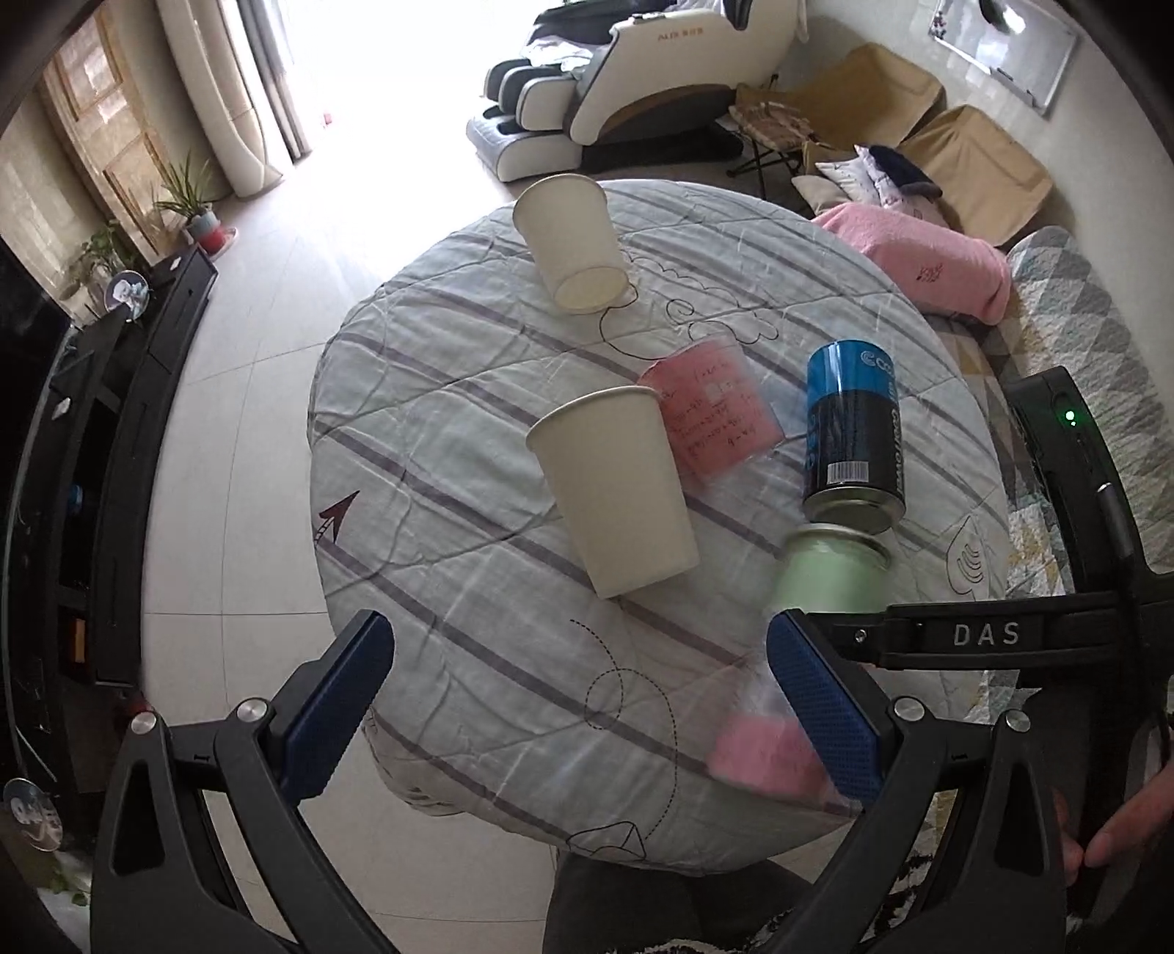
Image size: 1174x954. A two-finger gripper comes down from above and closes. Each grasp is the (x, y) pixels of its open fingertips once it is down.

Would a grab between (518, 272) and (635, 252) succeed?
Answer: Yes

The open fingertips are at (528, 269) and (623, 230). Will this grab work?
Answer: Yes

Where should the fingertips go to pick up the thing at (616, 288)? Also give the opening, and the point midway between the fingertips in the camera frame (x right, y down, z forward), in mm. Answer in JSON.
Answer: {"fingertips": [[517, 255], [630, 240]], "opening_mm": 81, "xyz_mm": [-2, -163, 282]}

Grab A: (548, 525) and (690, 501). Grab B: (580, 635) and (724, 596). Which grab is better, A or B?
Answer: A

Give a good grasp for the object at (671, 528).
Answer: [[537, 524], [693, 486]]

